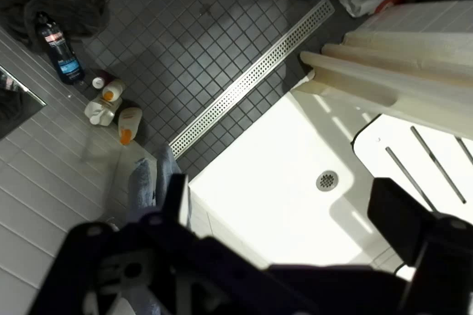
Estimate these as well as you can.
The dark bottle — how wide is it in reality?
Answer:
7.5 centimeters.
